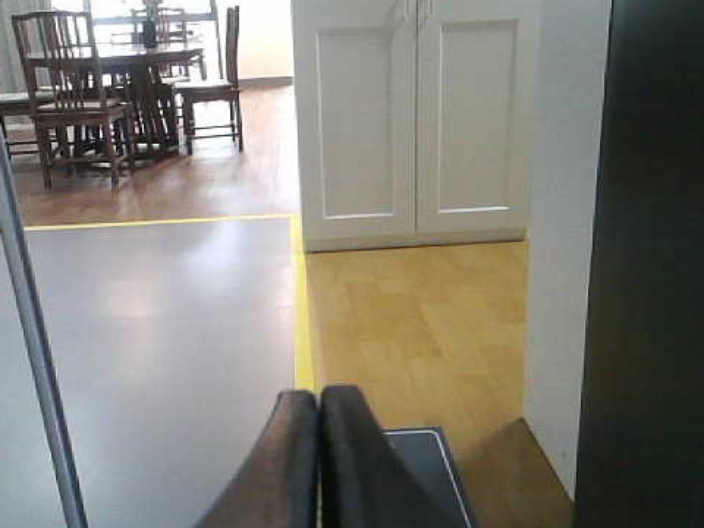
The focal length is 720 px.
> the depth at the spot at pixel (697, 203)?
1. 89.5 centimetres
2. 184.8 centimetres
1.
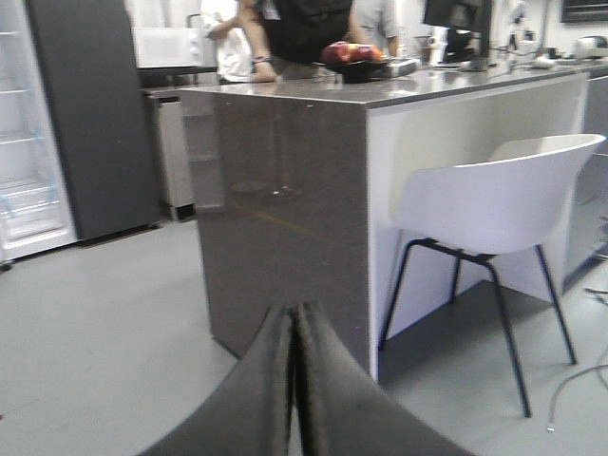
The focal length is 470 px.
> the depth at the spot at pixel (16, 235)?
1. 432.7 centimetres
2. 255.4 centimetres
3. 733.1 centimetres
2.
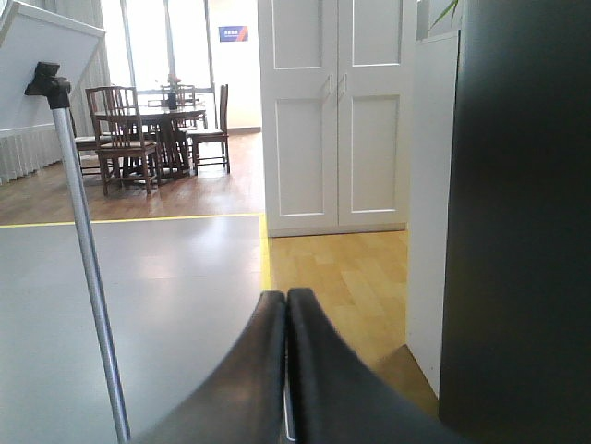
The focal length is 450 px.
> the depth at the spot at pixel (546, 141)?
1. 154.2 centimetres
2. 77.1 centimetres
2.
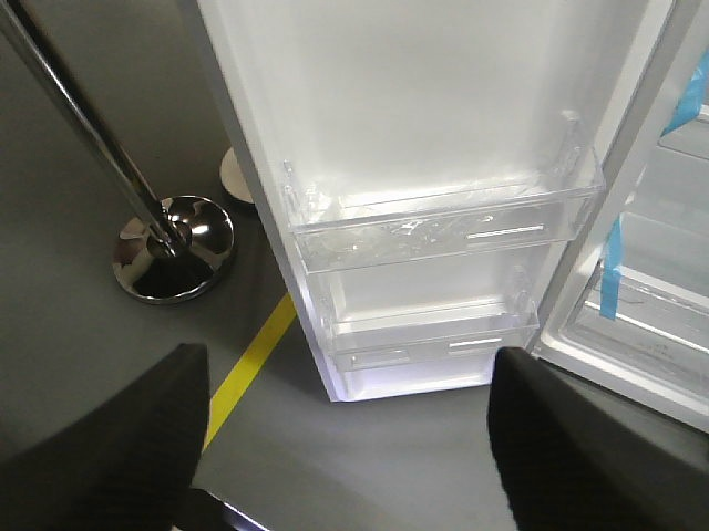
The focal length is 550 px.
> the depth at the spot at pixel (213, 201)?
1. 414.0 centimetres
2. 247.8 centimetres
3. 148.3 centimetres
3.
